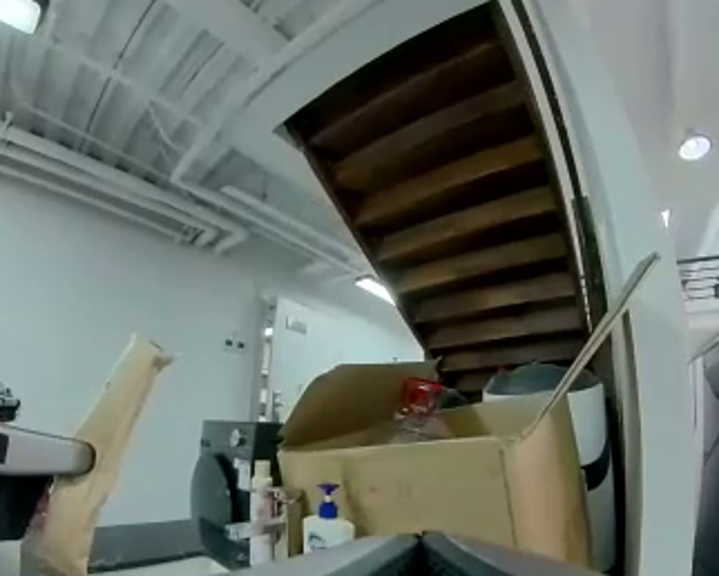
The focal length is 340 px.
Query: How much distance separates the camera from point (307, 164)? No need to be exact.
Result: ~210 centimetres.
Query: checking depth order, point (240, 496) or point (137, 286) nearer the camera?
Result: Point (240, 496).
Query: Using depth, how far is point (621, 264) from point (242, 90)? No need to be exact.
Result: ~178 centimetres.
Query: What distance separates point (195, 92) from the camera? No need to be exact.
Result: ~188 centimetres.
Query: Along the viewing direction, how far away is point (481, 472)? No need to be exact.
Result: ~35 centimetres.
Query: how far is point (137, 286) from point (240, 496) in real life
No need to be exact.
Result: ~195 centimetres.
